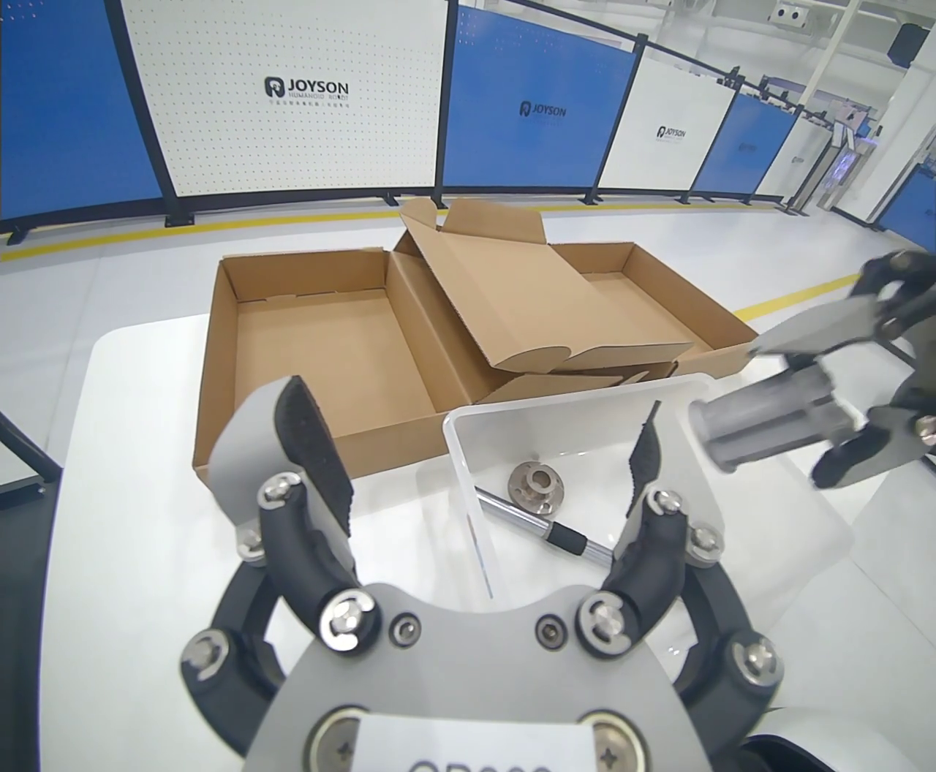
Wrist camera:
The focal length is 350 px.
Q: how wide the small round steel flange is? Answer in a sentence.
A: The span of the small round steel flange from edge to edge is 56 millimeters.
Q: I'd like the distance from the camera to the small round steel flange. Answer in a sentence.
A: The range from the camera to the small round steel flange is 344 millimeters.
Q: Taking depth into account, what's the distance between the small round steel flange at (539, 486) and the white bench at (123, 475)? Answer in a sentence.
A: Measured point to point, the small round steel flange and the white bench are 405 millimeters apart.
